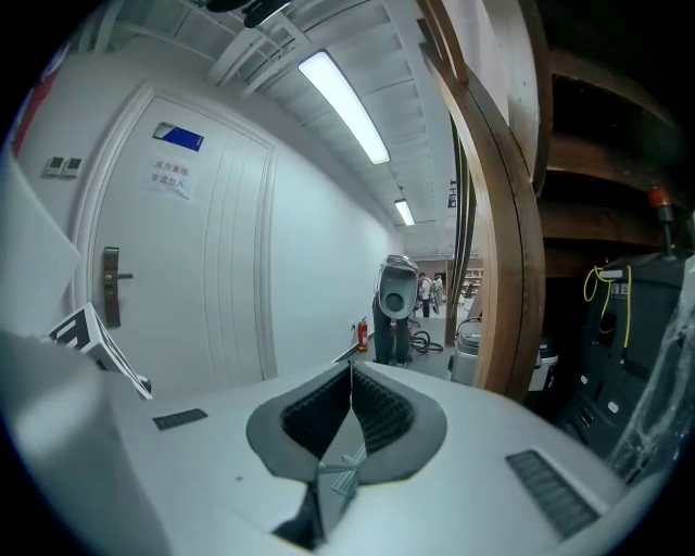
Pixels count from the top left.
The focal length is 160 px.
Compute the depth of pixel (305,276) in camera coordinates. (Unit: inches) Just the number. 57.3
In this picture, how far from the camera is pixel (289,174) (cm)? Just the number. 124.1
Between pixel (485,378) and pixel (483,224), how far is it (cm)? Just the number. 51.2
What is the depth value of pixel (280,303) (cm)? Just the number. 121.2
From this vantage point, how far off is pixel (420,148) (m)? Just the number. 1.680
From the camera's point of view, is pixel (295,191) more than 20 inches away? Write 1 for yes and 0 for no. 1
